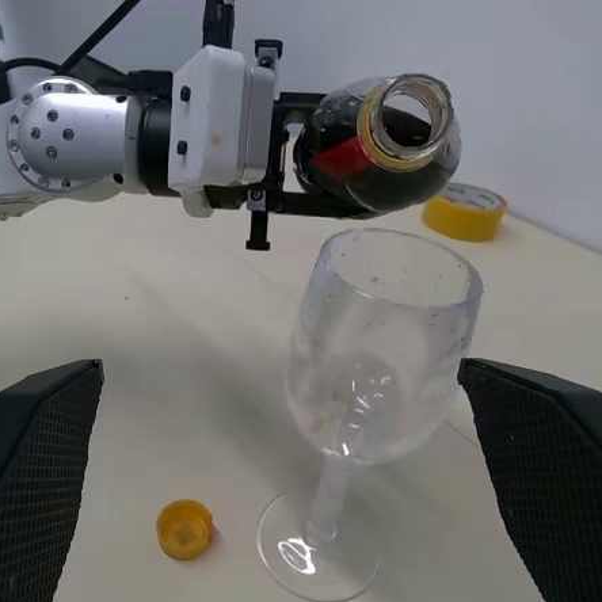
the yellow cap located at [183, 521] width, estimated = 1.2 in
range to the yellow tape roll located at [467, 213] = 23.6 in
